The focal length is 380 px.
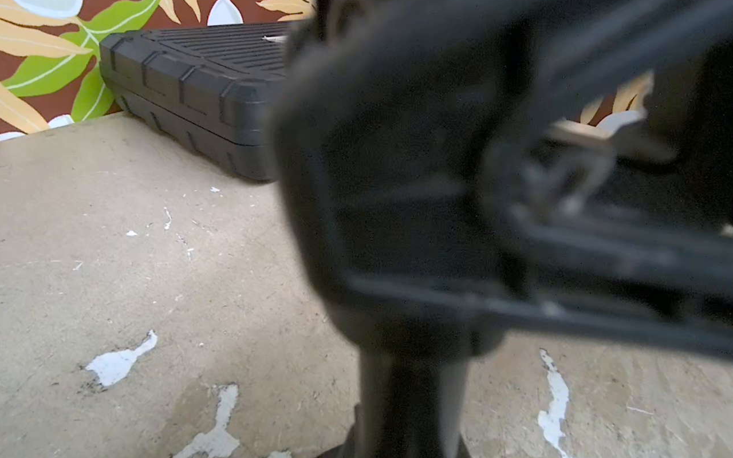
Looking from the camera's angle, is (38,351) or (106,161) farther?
(106,161)

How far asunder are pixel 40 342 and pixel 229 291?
88mm

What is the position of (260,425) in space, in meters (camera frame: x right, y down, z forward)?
(-0.045, 0.081, 0.175)

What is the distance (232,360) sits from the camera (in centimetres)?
20.2

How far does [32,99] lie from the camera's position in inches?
17.87

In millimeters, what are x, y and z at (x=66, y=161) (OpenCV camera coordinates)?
(-263, -56, 374)

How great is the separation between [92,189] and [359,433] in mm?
348

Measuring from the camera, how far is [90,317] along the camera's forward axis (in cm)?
22.5

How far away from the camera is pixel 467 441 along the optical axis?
16.7cm

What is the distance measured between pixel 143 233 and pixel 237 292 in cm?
9.6

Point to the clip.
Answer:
[383,159]

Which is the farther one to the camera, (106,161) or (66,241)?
(106,161)

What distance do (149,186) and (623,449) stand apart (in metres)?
0.366

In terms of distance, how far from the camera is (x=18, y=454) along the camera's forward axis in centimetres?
16.8

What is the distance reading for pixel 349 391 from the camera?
0.187 m

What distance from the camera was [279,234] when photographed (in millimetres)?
290

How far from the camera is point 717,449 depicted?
160 mm

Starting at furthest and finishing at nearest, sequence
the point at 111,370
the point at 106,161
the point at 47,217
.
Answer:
the point at 106,161
the point at 47,217
the point at 111,370
